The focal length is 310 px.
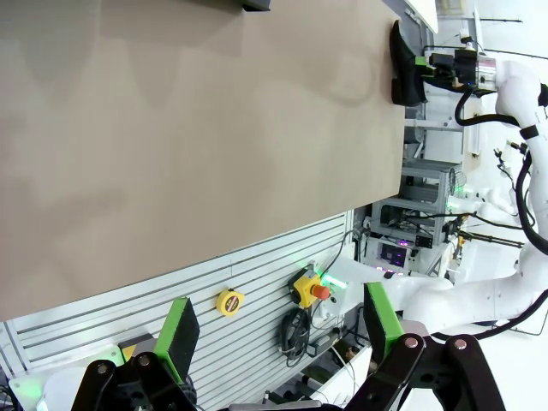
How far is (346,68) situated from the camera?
63.9 cm

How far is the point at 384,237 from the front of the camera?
2.877 meters

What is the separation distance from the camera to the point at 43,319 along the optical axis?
396 millimetres

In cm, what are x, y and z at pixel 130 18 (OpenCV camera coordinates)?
(-17.3, -23.2, 29.8)

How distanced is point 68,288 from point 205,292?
14.28 inches

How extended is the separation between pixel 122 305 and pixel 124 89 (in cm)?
38.2

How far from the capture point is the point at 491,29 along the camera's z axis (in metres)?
2.581

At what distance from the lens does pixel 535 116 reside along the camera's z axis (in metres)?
0.487

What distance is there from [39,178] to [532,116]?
86.8 cm

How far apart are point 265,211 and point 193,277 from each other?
21.9cm

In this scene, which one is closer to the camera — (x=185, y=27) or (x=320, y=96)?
(x=185, y=27)

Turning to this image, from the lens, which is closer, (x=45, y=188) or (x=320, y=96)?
(x=45, y=188)

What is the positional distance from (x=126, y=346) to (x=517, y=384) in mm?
2879

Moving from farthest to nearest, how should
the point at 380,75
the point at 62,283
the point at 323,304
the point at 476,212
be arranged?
1. the point at 476,212
2. the point at 323,304
3. the point at 380,75
4. the point at 62,283

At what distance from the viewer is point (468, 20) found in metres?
2.824

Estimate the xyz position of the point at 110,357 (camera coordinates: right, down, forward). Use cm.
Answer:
(-30.2, 27.2, 47.9)

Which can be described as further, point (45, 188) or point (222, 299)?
point (222, 299)

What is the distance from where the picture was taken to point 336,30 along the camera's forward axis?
0.586 meters

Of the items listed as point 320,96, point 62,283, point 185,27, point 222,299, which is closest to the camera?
point 62,283

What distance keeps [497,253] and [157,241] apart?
3048mm

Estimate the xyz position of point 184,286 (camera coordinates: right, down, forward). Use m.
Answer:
(-0.181, 0.155, 0.605)

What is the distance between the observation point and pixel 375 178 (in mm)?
828

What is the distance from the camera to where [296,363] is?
0.920m
